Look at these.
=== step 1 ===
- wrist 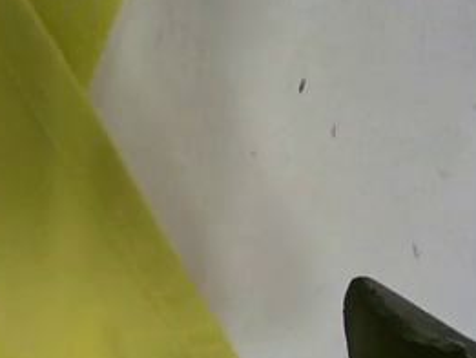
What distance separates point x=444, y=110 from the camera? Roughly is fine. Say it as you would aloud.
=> Twenty-five centimetres.
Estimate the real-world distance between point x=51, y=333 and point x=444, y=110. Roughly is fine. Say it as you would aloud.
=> Fifteen centimetres.
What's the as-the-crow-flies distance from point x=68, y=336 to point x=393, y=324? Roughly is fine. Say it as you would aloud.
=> Twelve centimetres.
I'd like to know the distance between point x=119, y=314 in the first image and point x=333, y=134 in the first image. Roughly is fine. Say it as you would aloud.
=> Ten centimetres.
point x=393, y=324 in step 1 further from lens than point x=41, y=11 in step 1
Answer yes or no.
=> No.
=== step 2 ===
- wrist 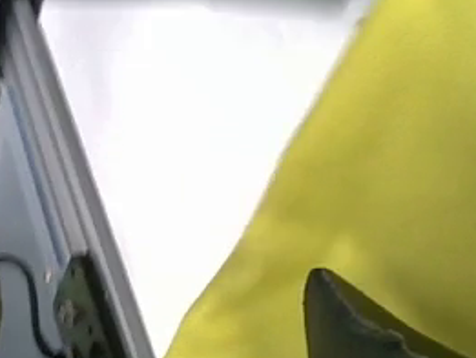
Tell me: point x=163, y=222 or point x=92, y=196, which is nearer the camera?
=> Point x=163, y=222.
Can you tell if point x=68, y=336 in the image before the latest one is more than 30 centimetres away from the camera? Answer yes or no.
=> No.
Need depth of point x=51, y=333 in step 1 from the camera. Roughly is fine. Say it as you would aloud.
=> Twenty-one centimetres.
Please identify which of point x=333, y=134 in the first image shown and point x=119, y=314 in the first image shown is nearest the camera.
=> Point x=119, y=314 in the first image shown.
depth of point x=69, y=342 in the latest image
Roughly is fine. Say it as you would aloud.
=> Forty-three centimetres.
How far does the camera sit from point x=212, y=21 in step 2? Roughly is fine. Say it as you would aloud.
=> Thirty centimetres.
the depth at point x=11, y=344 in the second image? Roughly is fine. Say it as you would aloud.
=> Fifty-seven centimetres.
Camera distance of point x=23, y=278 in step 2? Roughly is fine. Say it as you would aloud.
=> Fifty-five centimetres.
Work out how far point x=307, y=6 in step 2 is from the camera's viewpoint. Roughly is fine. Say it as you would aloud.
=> Twenty-four centimetres.
